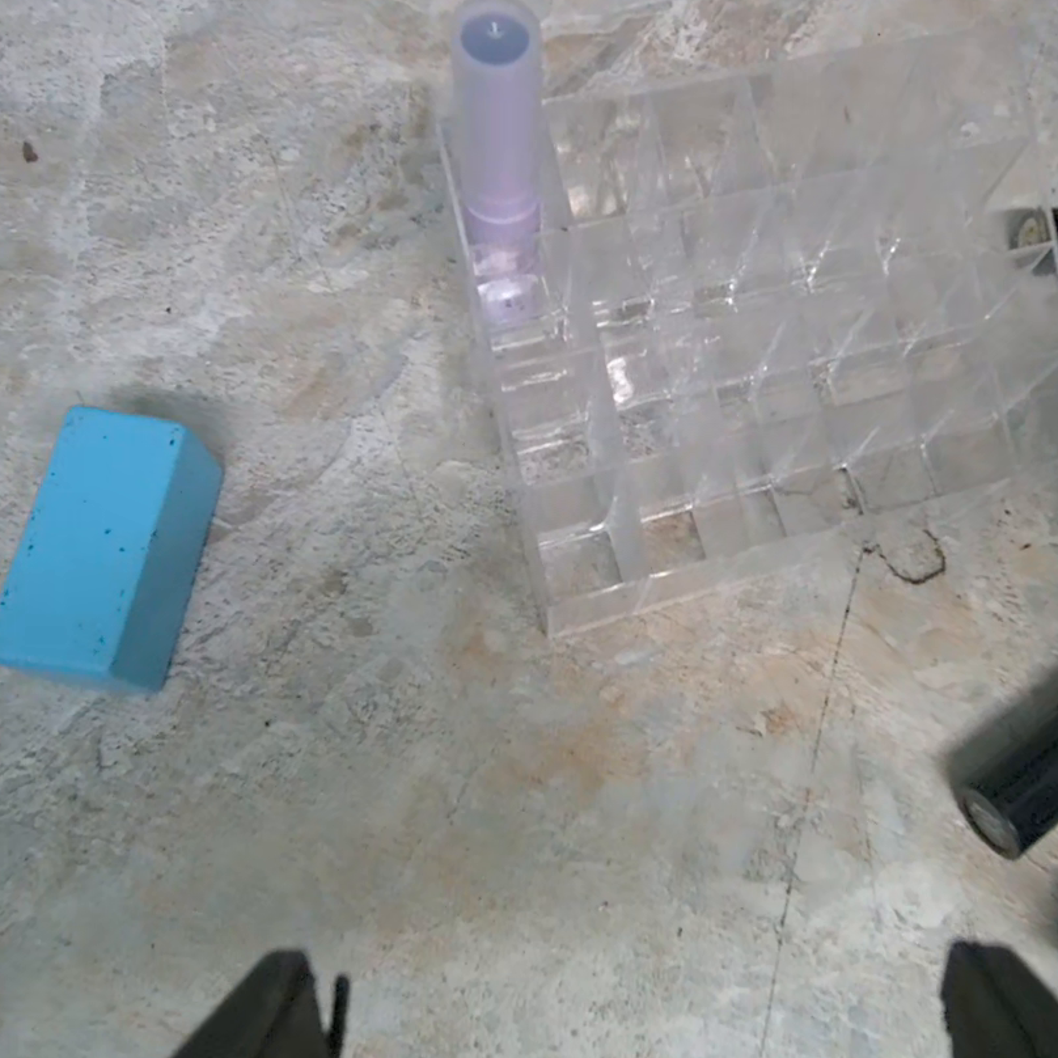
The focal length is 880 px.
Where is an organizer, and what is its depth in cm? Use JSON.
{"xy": [876, 355], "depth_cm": 26.9}
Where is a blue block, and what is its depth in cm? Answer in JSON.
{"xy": [117, 529], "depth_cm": 19.8}
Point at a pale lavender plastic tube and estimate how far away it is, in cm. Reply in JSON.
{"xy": [510, 93], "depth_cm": 16.1}
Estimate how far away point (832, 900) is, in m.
0.218
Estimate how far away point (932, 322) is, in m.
0.275
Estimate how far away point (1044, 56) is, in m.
0.317
